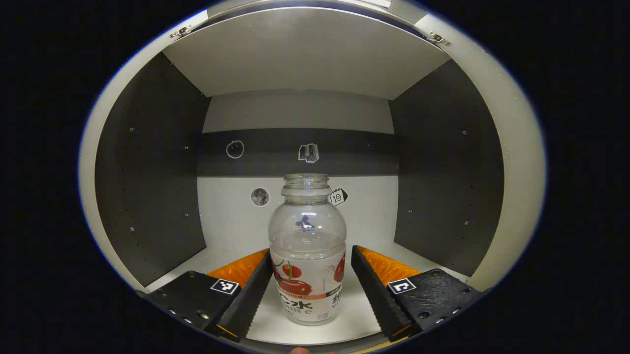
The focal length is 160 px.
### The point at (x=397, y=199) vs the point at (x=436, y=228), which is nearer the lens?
point at (x=436, y=228)

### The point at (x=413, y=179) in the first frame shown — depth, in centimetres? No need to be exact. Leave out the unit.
29

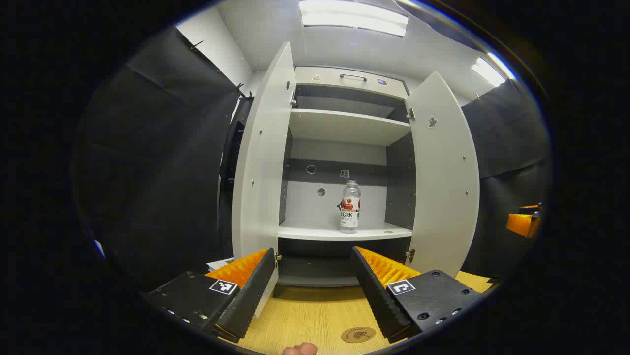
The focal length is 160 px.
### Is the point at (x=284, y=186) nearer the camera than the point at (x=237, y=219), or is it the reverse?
point at (x=237, y=219)

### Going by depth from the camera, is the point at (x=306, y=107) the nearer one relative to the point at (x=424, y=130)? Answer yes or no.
no

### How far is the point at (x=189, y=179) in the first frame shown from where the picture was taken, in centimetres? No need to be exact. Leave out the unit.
25

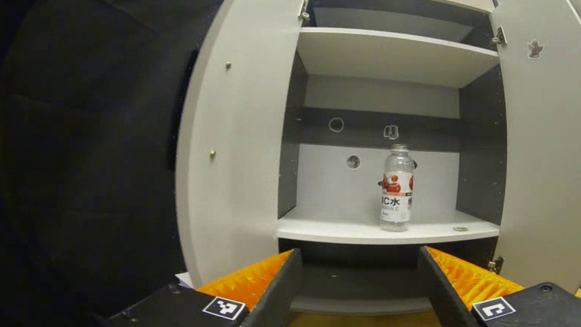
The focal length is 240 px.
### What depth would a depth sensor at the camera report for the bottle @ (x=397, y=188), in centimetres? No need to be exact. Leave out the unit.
41

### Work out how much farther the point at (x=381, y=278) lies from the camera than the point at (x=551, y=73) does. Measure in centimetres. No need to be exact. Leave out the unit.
36

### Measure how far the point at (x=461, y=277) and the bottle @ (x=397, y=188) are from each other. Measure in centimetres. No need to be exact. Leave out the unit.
35

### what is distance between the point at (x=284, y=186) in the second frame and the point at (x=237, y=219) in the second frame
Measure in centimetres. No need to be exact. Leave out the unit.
43

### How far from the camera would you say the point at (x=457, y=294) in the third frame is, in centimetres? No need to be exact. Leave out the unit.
7

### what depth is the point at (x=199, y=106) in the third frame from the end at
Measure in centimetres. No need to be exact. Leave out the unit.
25

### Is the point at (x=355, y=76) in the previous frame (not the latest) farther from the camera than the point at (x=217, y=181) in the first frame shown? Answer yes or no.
yes

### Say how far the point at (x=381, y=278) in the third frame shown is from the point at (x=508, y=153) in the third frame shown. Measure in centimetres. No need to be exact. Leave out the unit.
47

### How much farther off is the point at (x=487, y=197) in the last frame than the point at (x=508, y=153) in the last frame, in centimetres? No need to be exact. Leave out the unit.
8

